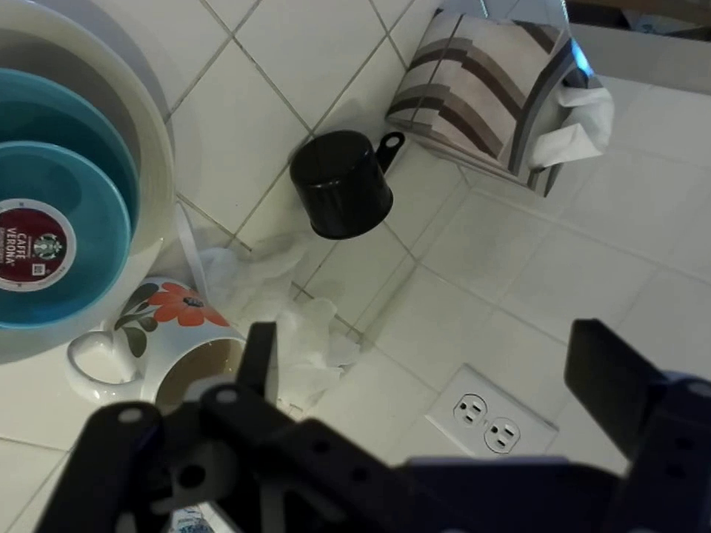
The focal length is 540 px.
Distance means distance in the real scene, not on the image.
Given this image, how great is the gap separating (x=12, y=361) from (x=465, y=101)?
1.292ft

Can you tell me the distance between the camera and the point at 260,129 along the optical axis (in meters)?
0.434

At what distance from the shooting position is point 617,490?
8.2cm

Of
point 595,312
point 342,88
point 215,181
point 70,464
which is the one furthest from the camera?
point 595,312

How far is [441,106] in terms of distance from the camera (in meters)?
0.478

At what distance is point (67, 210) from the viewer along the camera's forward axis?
0.303 metres

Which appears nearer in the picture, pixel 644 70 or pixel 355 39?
pixel 355 39

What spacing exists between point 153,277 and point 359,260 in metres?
0.231

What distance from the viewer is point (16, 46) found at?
0.289m

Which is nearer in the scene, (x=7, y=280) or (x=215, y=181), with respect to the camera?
(x=7, y=280)

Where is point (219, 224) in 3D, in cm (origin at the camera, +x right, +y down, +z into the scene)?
(-11.3, -3.5, 44.5)

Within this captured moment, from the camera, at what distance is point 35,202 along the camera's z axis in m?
0.288

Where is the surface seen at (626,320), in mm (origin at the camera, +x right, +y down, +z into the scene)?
(256, 51, 534)

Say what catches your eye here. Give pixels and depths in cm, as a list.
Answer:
- black scoop (341,186): 43.0 cm
- white flowered mug (170,314): 37.5 cm
- outlet (491,417): 54.6 cm
- grey-white plate (159,178): 38.8 cm
- striped tissue box (474,89): 46.2 cm
- teal cup (96,186): 30.7 cm

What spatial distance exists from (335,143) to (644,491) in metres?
0.400

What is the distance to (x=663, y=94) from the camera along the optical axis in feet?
2.039

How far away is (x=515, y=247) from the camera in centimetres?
61.7

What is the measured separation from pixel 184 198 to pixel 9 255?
14.9 cm
